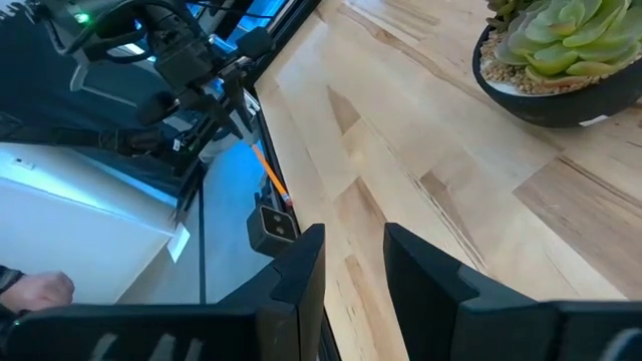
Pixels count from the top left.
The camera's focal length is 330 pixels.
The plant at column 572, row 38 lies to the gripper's right.
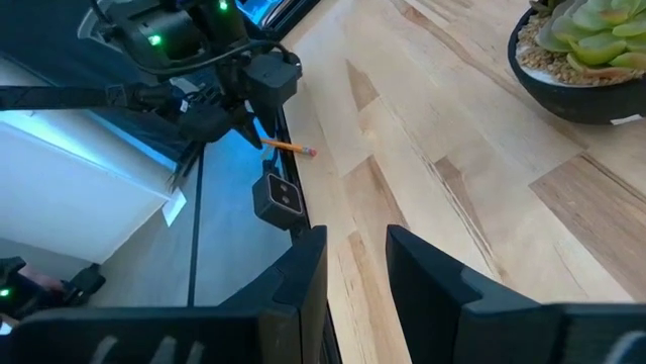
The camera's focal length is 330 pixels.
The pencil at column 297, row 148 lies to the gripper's left.
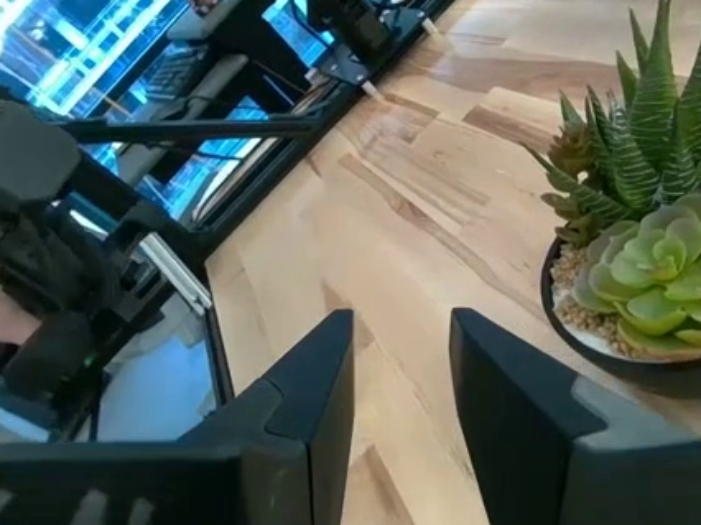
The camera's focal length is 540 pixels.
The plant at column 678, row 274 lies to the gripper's right.
